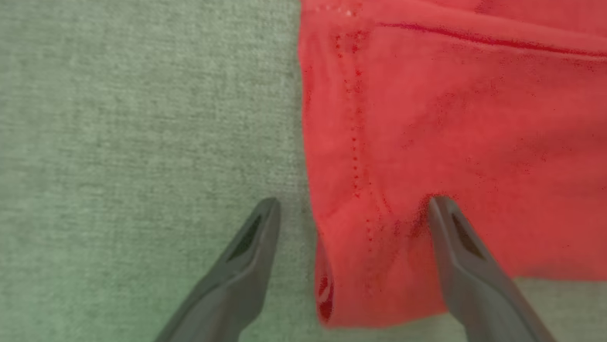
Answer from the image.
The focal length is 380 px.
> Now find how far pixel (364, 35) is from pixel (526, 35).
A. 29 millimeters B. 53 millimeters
B. 53 millimeters
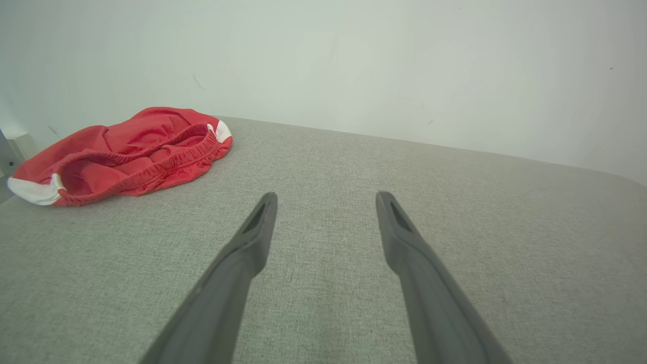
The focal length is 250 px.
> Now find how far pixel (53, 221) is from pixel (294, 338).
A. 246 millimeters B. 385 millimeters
A. 246 millimeters
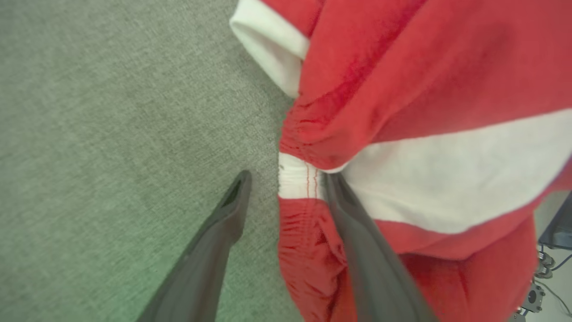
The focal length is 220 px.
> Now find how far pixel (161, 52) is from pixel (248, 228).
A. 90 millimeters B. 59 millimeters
A. 90 millimeters
